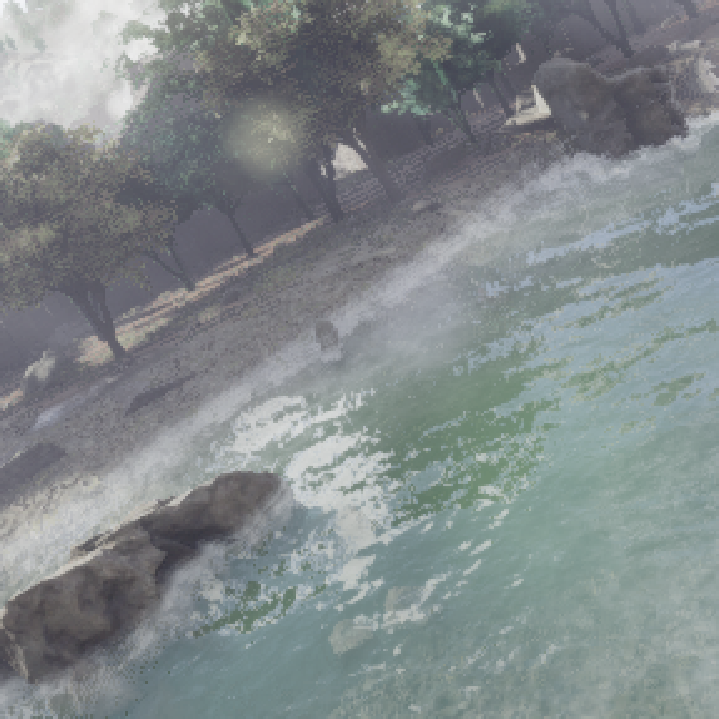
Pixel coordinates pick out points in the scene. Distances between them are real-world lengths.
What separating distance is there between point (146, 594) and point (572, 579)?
643cm

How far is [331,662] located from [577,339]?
377 inches

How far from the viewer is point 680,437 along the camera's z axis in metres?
13.7

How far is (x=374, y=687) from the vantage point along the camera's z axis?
37.4 ft

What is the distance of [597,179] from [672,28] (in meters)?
26.4

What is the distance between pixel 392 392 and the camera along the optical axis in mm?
19978

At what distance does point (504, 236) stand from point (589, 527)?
15635mm

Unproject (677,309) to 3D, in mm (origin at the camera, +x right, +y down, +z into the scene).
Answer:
(6976, -1235, 17965)

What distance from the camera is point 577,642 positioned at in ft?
35.2

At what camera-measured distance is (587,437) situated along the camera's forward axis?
14.9m

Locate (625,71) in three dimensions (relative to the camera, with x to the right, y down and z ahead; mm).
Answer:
(13738, -15019, 39935)

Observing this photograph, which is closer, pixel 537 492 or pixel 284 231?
pixel 537 492

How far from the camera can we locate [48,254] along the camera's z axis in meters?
24.4

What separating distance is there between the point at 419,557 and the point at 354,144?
2429 centimetres

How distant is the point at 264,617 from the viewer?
14250 millimetres

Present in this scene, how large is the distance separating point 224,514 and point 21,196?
565 inches

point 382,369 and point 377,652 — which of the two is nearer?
point 377,652

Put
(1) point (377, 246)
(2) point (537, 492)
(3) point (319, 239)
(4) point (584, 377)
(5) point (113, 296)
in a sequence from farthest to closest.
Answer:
(5) point (113, 296) → (3) point (319, 239) → (1) point (377, 246) → (4) point (584, 377) → (2) point (537, 492)

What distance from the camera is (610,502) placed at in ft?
42.4

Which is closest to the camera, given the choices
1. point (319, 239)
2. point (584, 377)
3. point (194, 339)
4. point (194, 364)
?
point (584, 377)

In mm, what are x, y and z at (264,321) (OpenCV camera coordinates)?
(-3141, -1389, 26290)

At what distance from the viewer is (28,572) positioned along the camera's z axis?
18.1 metres

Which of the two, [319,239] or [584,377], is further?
[319,239]
